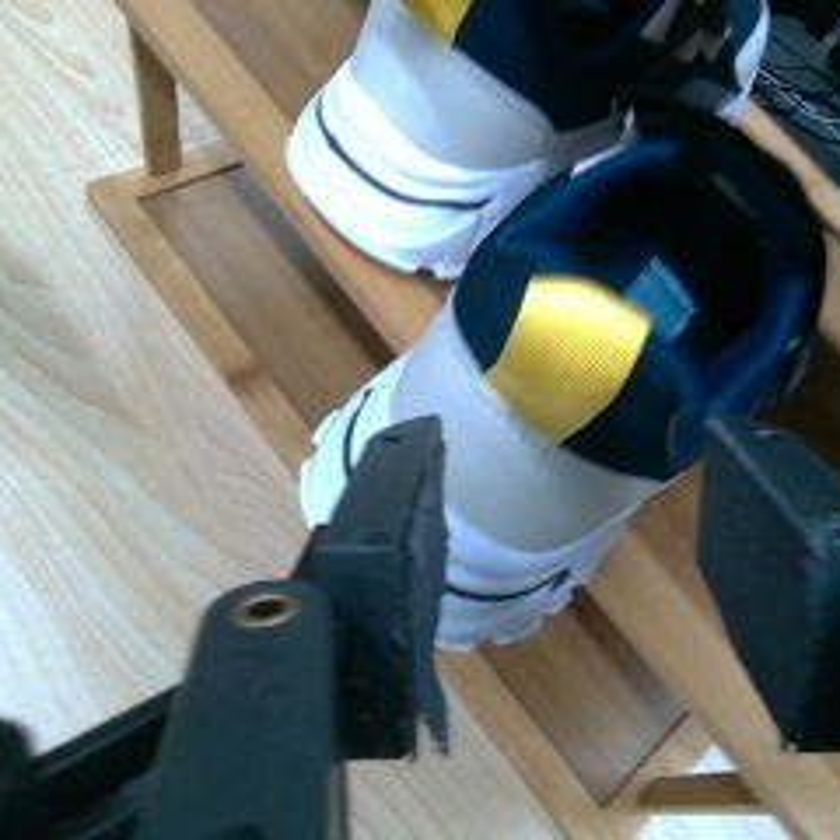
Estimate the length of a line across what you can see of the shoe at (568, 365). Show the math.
True size ≈ 7.1 cm
Edges: (470, 267), (678, 475)
Apparent size = √((678 − 470)² + (475 − 267)²) = 294 px
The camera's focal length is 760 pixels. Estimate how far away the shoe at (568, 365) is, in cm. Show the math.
Depth = focal length × true size / apparent size = 760 × 7.1 / 294 = 18.4 cm
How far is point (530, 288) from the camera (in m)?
0.174
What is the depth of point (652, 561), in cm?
24.1
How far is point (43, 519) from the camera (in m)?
0.362
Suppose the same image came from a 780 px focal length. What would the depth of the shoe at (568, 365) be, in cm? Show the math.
Depth = focal length × true size / apparent size = 780 × 7.1 / 294 = 18.8 cm
